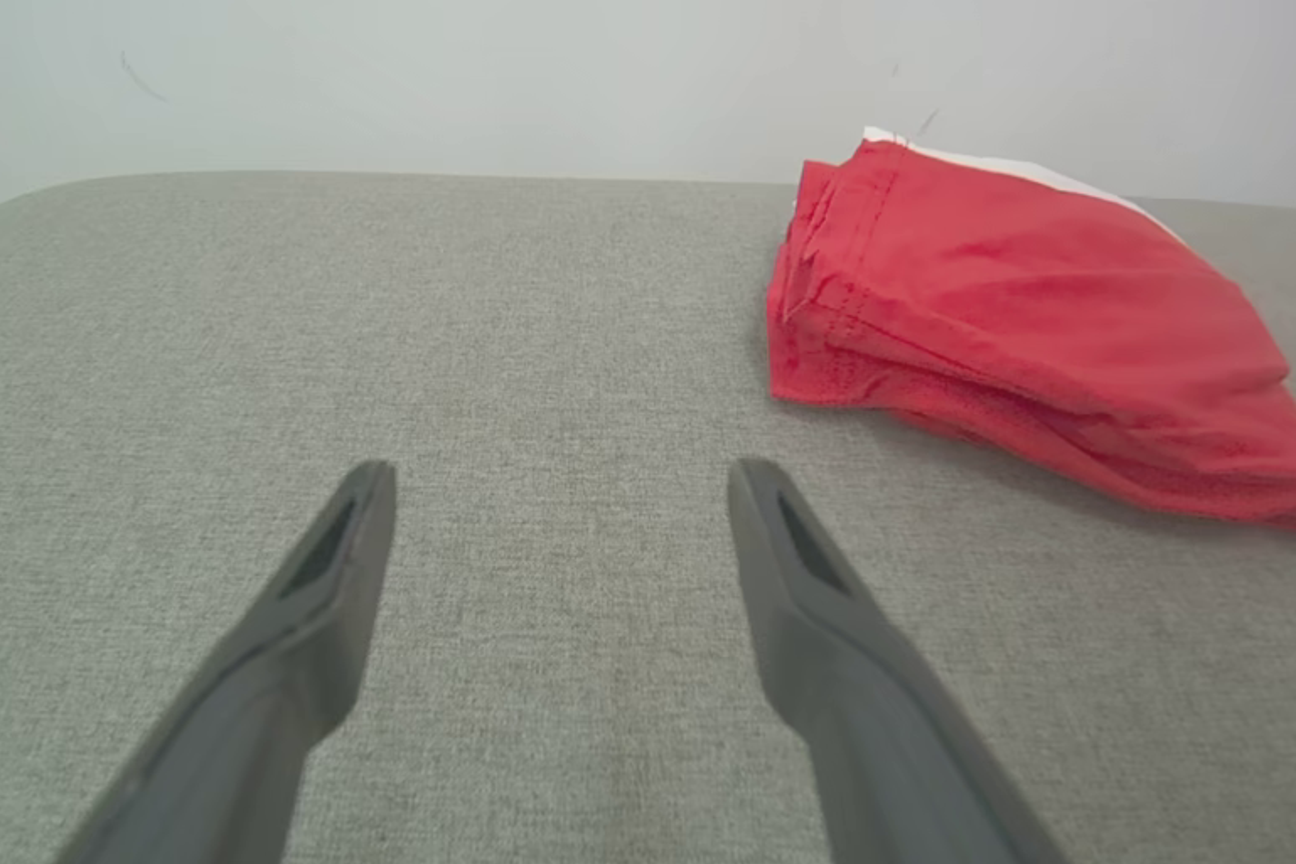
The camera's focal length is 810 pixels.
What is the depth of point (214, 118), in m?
0.608
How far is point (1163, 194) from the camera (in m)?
0.634
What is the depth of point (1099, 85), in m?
0.590
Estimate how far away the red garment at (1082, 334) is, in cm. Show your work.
Real span ≈ 15.9 cm
Opposite edges: (784, 245), (1291, 397)
Apparent span = √((1291 - 784)² + (397 - 245)²) = 529 px
Distance = focal length × real span / apparent span = 810 × 15.9 / 529 = 24.3 cm
